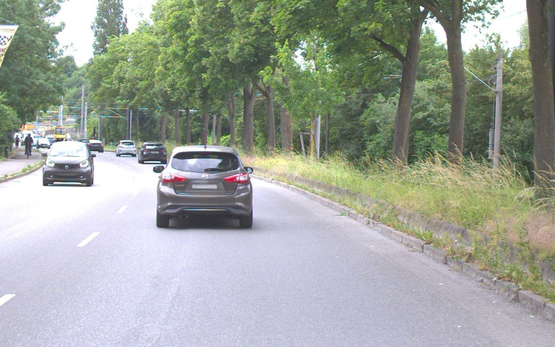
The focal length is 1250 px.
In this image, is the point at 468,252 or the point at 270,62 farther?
the point at 270,62

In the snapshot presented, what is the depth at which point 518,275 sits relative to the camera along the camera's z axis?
1322cm

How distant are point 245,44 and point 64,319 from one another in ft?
168

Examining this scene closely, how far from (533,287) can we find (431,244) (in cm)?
628

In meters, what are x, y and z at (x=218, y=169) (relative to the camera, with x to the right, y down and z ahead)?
(-1.03, -0.07, 21.97)

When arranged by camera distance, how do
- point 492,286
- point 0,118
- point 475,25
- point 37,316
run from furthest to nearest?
point 0,118
point 475,25
point 492,286
point 37,316

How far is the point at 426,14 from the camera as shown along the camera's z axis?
33858 mm

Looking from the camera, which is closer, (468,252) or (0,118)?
(468,252)

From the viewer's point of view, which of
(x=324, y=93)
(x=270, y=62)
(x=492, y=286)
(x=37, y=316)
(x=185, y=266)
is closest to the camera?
(x=37, y=316)

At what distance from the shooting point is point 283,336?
32.9ft

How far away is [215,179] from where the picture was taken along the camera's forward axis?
21.9m

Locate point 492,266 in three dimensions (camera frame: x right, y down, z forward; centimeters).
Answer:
(251, 107, 1462)

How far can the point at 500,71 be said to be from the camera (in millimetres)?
71445

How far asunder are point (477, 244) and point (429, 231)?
2.54m

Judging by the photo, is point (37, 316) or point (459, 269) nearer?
point (37, 316)

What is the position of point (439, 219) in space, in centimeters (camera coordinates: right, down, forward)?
(266, 75, 2058)

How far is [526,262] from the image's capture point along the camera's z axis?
14098mm

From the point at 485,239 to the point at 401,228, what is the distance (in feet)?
23.0

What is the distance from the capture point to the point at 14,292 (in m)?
13.1

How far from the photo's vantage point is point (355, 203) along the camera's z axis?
29461 millimetres

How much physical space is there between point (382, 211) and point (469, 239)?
8.77 metres

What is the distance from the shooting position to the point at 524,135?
67.2 m

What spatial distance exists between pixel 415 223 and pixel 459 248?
552 cm
